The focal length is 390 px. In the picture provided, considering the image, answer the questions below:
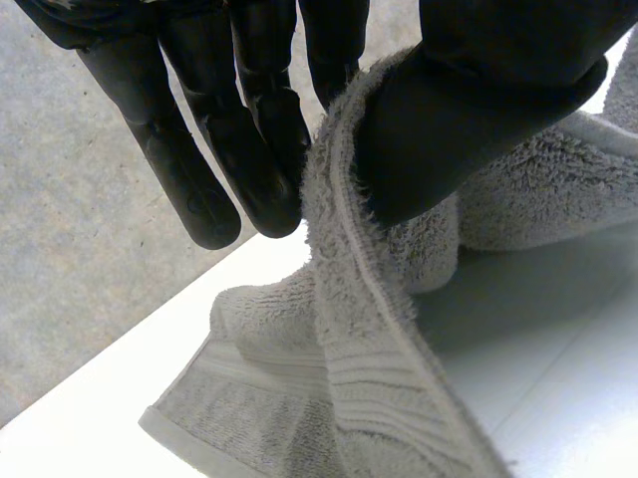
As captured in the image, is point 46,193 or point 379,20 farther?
point 379,20

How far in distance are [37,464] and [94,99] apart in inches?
18.68

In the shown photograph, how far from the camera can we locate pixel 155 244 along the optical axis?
620 millimetres

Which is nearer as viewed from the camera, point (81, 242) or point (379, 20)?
point (81, 242)

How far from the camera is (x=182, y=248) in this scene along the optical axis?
640mm

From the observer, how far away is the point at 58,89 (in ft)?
1.745

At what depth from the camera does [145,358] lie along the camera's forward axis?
0.530 metres

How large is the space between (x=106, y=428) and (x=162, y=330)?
0.152 m

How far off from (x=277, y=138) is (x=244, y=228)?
551mm

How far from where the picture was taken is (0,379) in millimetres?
560

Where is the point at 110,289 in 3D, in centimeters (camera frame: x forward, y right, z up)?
(60.2, -32.5, -7.3)

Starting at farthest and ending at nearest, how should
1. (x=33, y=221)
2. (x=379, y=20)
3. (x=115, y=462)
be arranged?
(x=379, y=20) → (x=33, y=221) → (x=115, y=462)

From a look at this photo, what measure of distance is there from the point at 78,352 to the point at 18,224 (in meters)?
0.208

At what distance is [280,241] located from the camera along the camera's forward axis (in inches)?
24.23

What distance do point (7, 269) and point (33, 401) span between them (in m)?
0.205

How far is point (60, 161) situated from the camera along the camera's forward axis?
21.52 inches

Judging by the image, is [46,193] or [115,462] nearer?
[115,462]

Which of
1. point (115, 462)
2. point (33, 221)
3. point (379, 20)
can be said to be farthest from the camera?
point (379, 20)

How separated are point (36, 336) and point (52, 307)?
0.048m

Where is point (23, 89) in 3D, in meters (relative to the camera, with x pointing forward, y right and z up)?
(0.516, -0.394, 0.204)

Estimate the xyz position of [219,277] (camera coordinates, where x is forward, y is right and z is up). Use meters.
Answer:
(0.618, -0.158, -0.055)

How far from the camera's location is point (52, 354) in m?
0.583

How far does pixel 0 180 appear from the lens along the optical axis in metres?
0.521
